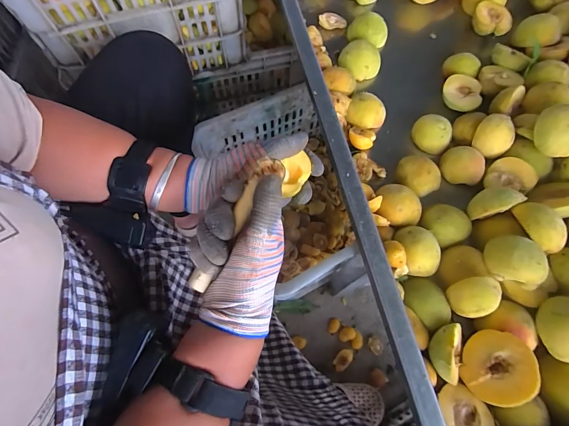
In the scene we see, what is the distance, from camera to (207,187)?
1.106ft

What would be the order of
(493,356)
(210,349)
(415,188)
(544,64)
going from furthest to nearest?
(544,64), (415,188), (493,356), (210,349)

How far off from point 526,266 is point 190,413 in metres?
0.344

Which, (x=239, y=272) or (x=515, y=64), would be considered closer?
(x=239, y=272)

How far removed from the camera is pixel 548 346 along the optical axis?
1.077 ft

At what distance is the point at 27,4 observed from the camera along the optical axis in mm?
430

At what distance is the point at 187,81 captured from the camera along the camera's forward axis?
1.704 feet

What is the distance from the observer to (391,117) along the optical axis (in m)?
0.476

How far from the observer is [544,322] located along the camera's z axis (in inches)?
12.98

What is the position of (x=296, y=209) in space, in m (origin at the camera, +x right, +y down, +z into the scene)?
(0.024, -0.006, 0.628)

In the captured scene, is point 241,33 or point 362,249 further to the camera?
point 241,33

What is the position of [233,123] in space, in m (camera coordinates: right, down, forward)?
(-0.101, -0.176, 0.633)

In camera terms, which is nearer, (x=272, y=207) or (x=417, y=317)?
(x=272, y=207)

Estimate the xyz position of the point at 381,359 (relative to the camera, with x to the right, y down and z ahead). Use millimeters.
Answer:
(215, 327, 717)

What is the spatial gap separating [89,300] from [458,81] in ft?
1.766

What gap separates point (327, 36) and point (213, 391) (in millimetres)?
536

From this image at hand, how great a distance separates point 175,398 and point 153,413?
17mm

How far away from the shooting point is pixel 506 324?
13.20 inches

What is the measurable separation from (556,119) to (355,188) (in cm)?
25.2

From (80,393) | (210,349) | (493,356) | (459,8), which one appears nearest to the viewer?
(80,393)

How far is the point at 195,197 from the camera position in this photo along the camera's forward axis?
357 millimetres

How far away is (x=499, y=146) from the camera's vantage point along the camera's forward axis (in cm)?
41.8

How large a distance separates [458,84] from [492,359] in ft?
1.208
